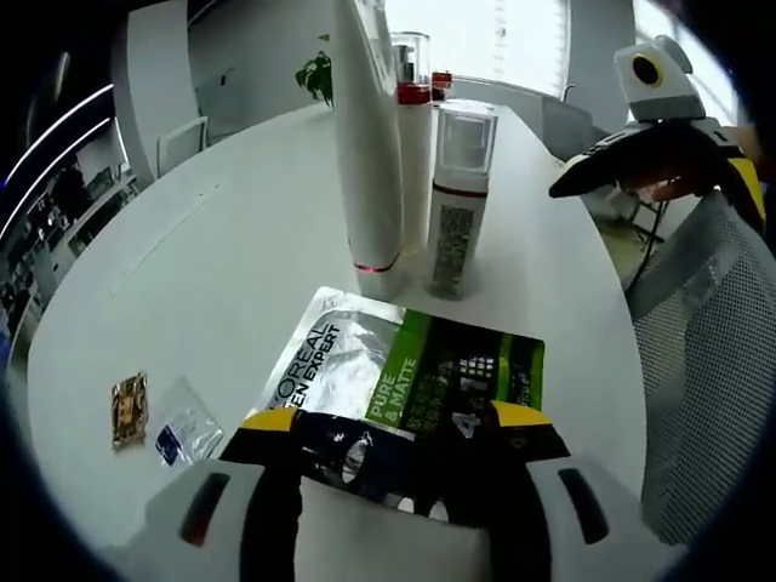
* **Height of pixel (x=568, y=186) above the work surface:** 78mm
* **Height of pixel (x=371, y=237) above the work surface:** 56mm
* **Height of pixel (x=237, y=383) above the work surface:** 0mm
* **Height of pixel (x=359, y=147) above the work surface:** 107mm
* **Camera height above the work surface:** 138mm
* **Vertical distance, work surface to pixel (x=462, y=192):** 83mm
